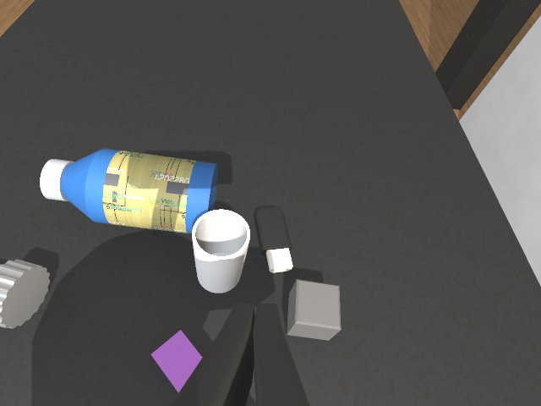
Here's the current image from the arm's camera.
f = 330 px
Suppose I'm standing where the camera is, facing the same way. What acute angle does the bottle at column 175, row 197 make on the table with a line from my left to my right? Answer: 3°
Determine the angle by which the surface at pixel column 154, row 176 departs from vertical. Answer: 77°
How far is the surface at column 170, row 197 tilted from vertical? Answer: 50°
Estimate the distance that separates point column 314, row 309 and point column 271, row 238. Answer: 69 mm
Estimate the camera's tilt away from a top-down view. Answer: 37°
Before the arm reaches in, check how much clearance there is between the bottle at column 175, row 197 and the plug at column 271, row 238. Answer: 35 mm
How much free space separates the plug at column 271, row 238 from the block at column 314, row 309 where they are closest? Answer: 17 mm
